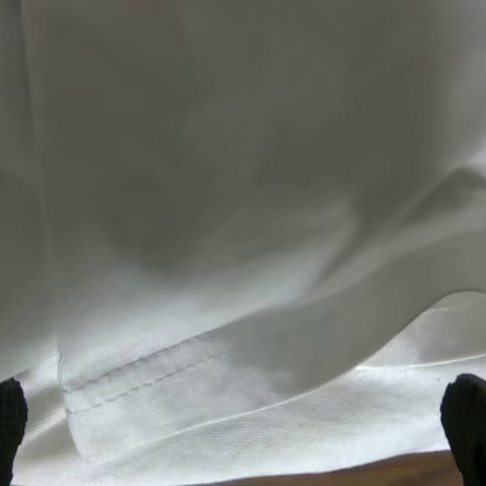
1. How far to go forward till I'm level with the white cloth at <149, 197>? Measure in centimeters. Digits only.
2.1
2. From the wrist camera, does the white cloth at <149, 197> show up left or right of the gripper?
left
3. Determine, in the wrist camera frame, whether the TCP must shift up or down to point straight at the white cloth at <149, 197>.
up
